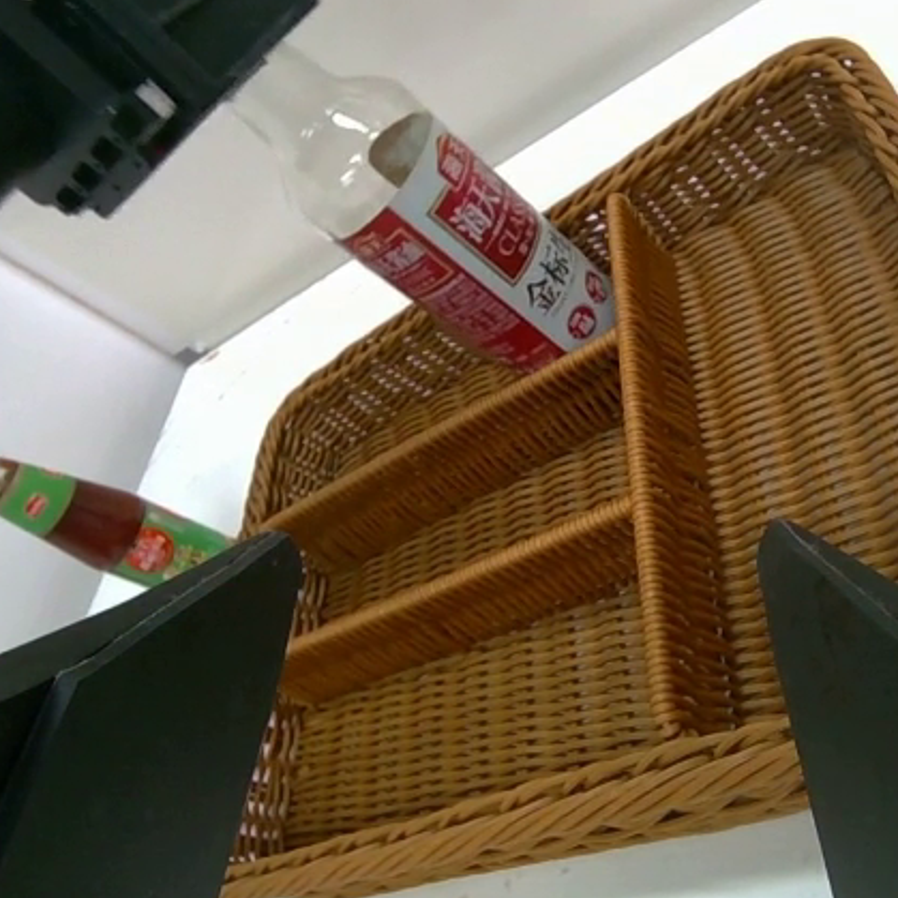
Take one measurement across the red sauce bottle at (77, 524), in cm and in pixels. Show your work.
True size ~ 4.4 cm
Opposite edges: (66, 552), (95, 486)
Size in pixels = sqrt((95 - 66)**2 + (552 - 486)**2) = 72 px
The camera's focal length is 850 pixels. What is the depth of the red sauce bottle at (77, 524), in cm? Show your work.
Distance = focal length * true size / size in pixels = 850 * 4.4 / 72 = 51.9 cm
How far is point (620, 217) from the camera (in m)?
0.385
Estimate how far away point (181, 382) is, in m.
0.966
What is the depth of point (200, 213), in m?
0.752
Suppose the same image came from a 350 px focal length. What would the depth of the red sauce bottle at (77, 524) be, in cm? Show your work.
Distance = focal length * true size / size in pixels = 350 * 4.4 / 72 = 21.4 cm
